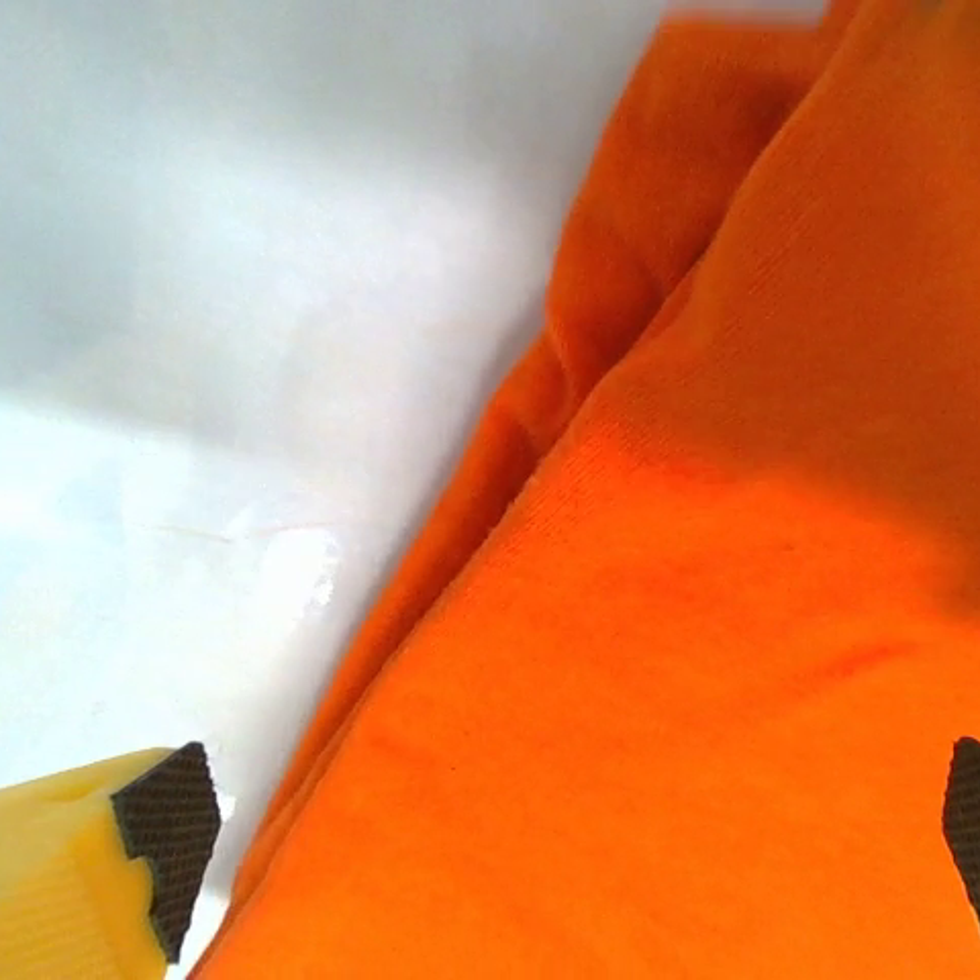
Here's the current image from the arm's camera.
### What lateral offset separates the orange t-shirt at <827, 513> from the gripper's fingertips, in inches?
1.5 to the right

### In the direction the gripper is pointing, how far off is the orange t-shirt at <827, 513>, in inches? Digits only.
1.6

